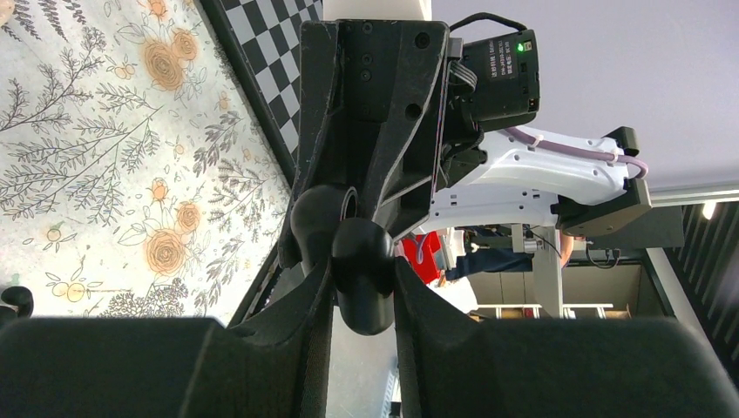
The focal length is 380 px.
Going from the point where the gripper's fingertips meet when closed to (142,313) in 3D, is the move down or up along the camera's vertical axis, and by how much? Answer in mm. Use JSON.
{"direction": "down", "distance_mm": 63}

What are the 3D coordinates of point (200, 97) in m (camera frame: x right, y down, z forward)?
(-0.176, -0.119, 0.383)

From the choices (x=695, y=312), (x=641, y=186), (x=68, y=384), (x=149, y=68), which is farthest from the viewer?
(x=695, y=312)

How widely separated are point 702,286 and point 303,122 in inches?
195.66

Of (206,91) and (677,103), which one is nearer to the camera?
(206,91)

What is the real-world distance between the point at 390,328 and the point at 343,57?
77.0 centimetres

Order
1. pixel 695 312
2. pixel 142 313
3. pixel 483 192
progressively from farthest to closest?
pixel 695 312 → pixel 483 192 → pixel 142 313

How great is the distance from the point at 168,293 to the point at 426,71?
0.289 meters

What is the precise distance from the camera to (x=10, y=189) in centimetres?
22.8

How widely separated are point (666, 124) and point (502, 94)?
0.673 m

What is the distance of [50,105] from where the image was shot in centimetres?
25.3

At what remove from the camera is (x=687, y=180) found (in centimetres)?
78.1

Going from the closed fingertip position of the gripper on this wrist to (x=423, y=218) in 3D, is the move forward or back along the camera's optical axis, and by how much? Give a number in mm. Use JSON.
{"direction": "forward", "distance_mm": 62}

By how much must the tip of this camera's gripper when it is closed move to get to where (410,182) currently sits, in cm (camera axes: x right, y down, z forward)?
(2.3, -3.5, 4.7)

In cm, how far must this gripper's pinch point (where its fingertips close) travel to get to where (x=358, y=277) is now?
1.6

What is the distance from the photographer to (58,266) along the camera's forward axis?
24.9cm

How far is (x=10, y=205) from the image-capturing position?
0.749 ft

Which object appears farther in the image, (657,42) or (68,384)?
(657,42)

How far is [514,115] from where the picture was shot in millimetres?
260

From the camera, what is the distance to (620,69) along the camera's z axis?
2.184 ft

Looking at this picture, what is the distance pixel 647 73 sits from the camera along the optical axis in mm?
661

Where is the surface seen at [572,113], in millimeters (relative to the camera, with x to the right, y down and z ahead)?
(399, -197, 736)

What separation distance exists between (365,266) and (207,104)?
33.9 centimetres

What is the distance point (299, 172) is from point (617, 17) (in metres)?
0.696

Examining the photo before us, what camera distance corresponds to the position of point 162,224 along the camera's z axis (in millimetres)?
327

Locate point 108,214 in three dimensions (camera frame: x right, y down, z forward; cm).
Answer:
(-20.1, 0.1, 28.3)
